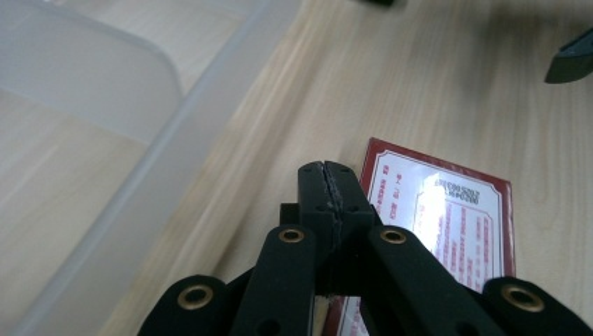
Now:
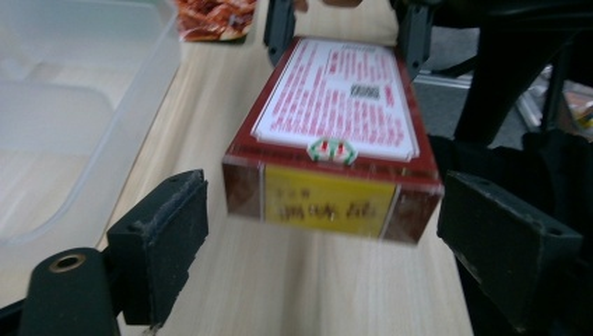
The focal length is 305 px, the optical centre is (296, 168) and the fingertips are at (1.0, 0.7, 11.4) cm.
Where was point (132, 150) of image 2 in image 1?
[199, 159]
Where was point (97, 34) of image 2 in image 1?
out of view
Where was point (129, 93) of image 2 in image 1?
[215, 66]
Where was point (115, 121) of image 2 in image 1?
[183, 115]
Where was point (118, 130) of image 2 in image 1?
[184, 130]
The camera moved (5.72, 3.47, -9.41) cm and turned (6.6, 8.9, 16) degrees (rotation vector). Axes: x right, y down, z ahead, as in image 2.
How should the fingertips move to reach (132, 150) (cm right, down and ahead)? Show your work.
Match in image 1: (199, 159)
Lens distortion: small
Without the rotation = (199, 159) rotated by (-6.6, -8.9, -16) degrees = (150, 230)
Disparity in y = 230 - 150 = 80 px
Pixels from centre = 230 - 168 = 62 px
Depth = (focal length · move down - pixels from centre · move ahead) / disparity = (305 · 3.47 - 62 · (-9.41)) / 80 = (1058.35 - (-583.42)) / 80 = 1641.77 / 80 = 20.5 cm
Right of the camera ≈ -11.2 cm
Down from the camera ≈ -1.2 cm
Offset = (right, down, depth) - fingertips = (-11.2, -1.2, 20.5) - (1.0, 0.7, 11.4) = (-12.2, -1.9, 9.1) cm
Between the fingers? no
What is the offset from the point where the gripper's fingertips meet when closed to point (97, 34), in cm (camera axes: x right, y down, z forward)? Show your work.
Match in image 1: out of view, so can't triangulate
Depth by eye ≈ 25.0 cm
Right of the camera ≈ -16.6 cm
Down from the camera ≈ -11.1 cm
Offset = (right, down, depth) - fingertips = (-16.6, -11.1, 25.0) - (1.0, 0.7, 11.4) = (-17.6, -11.8, 13.6) cm
Between the fingers? no
